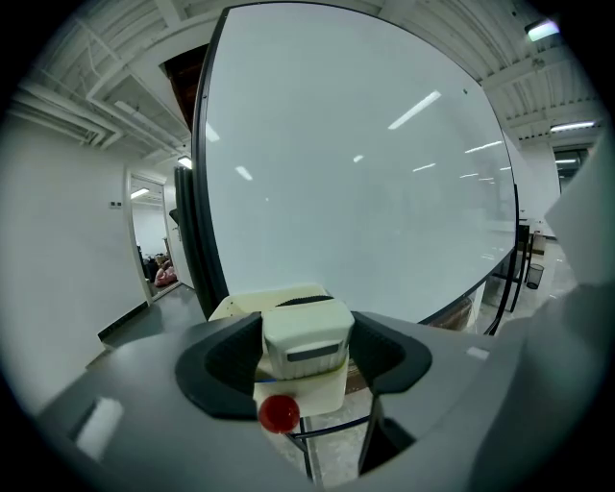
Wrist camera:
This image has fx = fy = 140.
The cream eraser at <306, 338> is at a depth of 66 millimeters.
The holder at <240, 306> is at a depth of 158 millimeters.
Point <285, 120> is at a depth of 150 millimeters.
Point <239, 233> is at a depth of 161 millimeters.
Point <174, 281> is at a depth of 2368 millimeters.
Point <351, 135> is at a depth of 164 millimeters.
